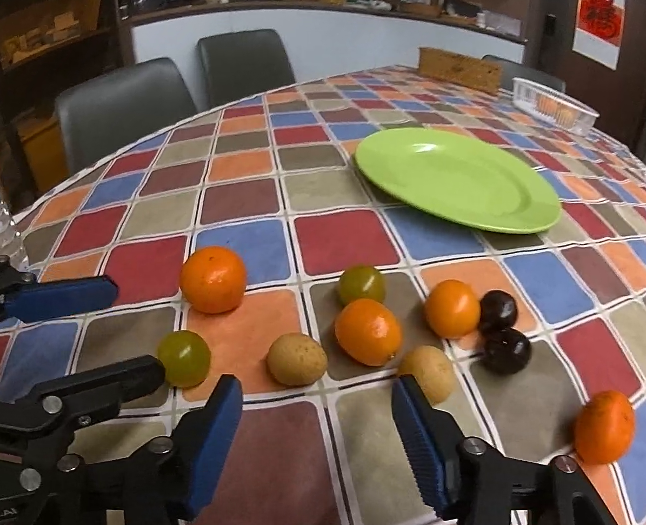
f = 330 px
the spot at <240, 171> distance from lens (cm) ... 33.2
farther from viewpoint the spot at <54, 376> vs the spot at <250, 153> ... spot at <250, 153>
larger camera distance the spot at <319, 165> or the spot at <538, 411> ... spot at <319, 165>
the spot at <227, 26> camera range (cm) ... 94.0
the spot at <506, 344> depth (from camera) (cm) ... 15.0
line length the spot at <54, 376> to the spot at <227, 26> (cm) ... 122.5
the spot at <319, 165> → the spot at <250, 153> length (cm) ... 8.7
